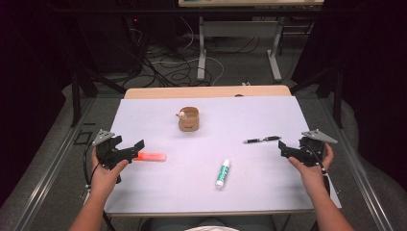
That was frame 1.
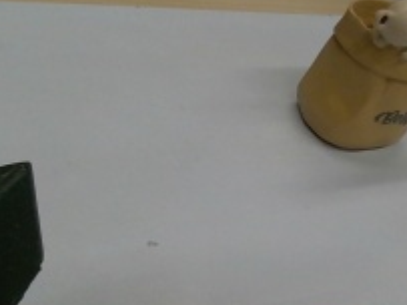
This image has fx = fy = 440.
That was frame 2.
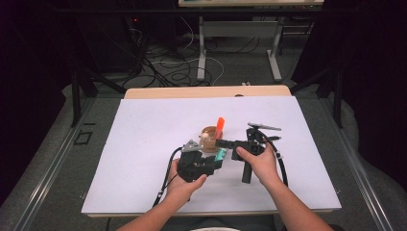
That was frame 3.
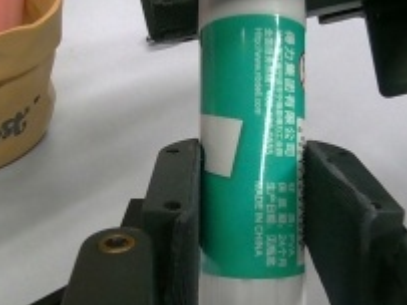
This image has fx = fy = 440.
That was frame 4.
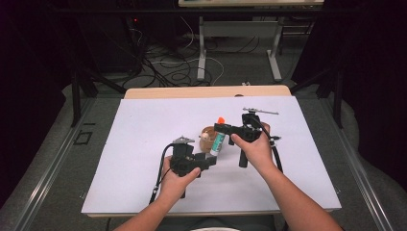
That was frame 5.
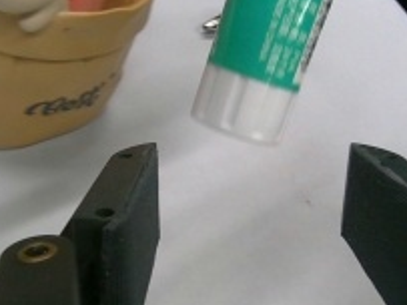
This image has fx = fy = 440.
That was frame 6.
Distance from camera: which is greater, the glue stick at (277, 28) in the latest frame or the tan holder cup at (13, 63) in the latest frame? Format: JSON {"value": "tan holder cup"}
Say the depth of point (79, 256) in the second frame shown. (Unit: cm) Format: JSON {"value_cm": 19.6}
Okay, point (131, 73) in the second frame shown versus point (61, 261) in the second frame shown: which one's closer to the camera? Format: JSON {"value": "point (61, 261) in the second frame shown"}
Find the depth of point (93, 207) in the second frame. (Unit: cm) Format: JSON {"value_cm": 21.7}
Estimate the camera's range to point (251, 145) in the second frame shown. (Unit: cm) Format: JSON {"value_cm": 27.7}
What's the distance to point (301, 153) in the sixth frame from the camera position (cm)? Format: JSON {"value_cm": 27.0}
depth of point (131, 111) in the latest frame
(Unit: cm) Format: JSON {"value_cm": 23.1}
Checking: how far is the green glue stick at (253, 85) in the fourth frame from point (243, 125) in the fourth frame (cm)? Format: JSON {"value_cm": 0.8}
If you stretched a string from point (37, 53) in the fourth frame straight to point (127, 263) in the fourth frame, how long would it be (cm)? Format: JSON {"value_cm": 11.9}
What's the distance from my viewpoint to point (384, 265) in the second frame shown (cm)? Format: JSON {"value_cm": 22.6}
